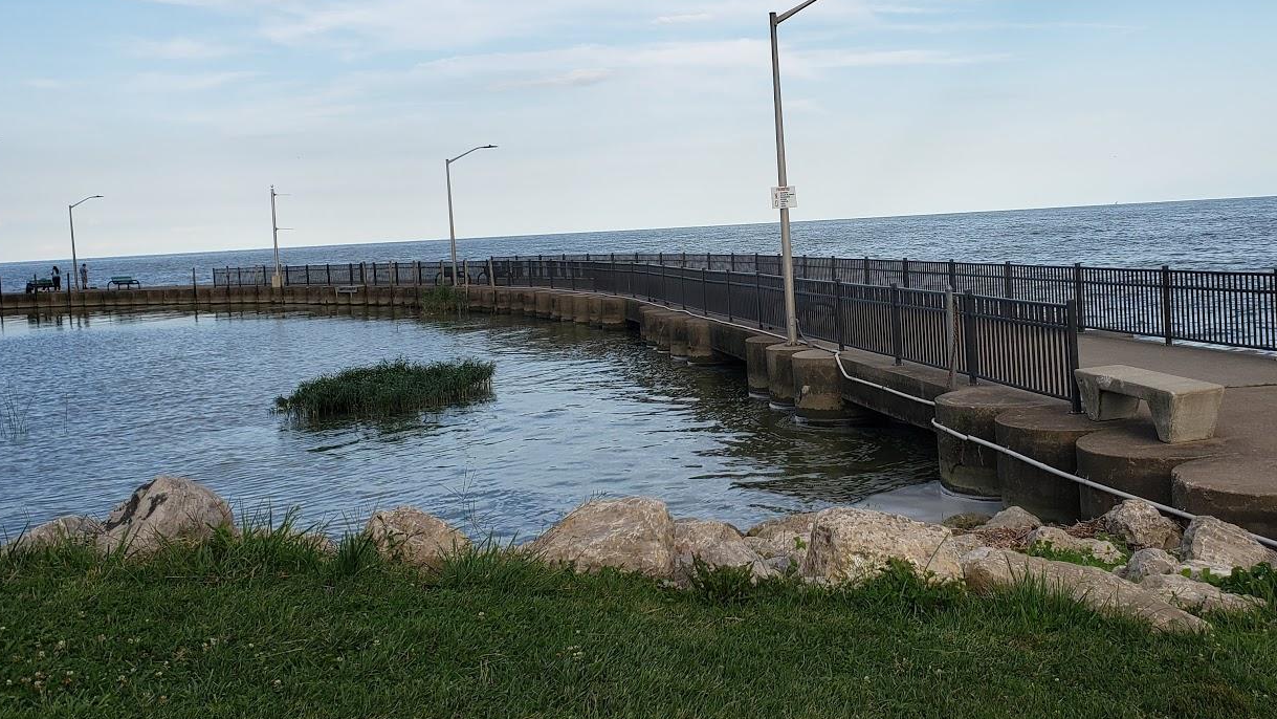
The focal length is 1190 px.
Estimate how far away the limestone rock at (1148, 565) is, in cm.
746.1
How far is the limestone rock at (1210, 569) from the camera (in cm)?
738.7
